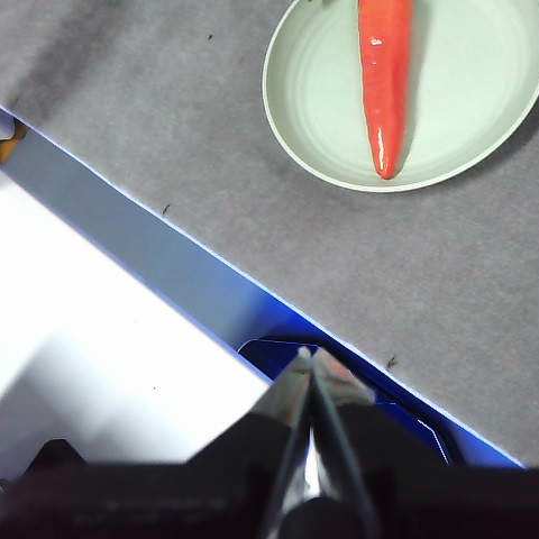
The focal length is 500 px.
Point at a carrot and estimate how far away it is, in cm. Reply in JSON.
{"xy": [385, 79], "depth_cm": 35.3}
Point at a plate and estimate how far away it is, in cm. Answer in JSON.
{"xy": [474, 100], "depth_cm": 35.1}
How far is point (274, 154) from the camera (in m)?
0.393
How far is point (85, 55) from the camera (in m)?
0.478
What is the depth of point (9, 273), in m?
0.440
